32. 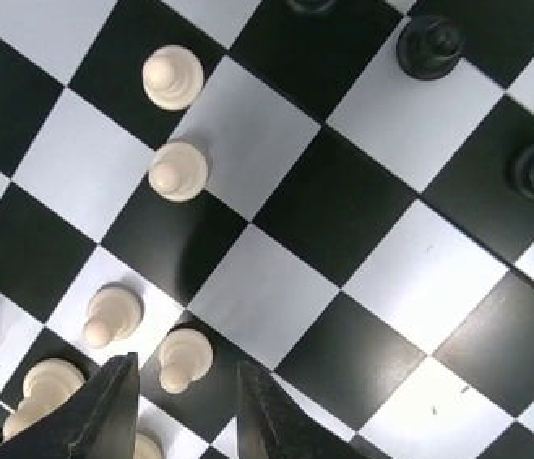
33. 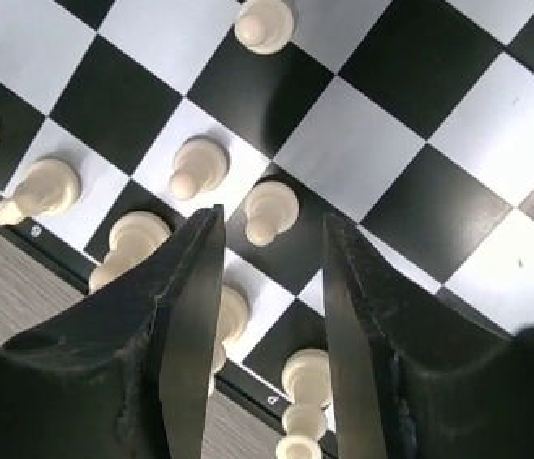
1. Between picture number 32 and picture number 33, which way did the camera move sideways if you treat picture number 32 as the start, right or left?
Left
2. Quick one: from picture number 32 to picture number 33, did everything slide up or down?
Up
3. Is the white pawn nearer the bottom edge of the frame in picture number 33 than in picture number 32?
No
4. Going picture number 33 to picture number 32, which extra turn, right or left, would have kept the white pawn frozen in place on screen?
Left
